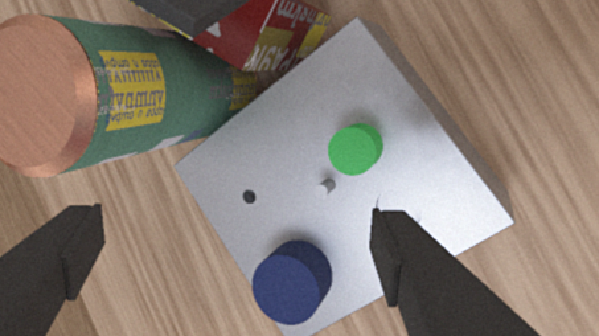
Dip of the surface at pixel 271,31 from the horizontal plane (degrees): 90°
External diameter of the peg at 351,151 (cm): 1.8 cm
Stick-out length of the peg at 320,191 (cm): 1.3 cm
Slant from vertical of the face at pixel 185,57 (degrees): 0°
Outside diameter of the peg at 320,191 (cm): 0.5 cm
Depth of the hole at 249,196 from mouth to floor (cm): 1.0 cm
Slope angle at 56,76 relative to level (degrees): 0°
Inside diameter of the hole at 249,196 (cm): 0.6 cm
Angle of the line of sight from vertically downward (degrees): 21°
